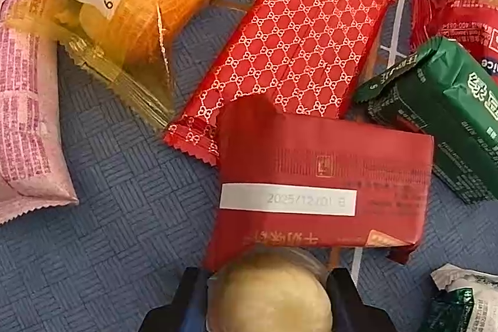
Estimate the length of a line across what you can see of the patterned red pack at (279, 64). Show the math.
Actual size ≈ 5.4 cm
Edge pixels: (231, 34), (347, 107)
Apparent size = √((347 - 231)² + (107 - 34)²) = 137 px
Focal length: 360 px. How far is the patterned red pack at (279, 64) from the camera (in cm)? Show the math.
Distance from the camera = focal length × actual size / apparent size = 360 × 5.4 / 137 = 14.2 cm
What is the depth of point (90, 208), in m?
0.122
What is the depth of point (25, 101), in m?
0.098
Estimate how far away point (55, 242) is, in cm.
11.7
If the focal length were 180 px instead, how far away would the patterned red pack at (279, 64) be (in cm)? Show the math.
Distance from the camera = focal length × actual size / apparent size = 180 × 5.4 / 137 = 7.1 cm
